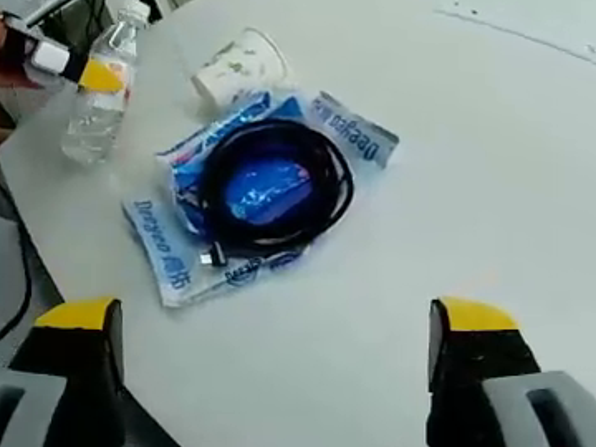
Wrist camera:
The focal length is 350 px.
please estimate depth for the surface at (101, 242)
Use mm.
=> Around 280 mm.
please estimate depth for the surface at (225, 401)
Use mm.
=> Around 203 mm.
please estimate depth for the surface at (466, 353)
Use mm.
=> Around 83 mm.
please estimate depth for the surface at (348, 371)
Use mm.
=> Around 205 mm.
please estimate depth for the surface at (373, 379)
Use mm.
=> Around 200 mm.
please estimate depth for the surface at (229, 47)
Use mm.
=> Around 313 mm.
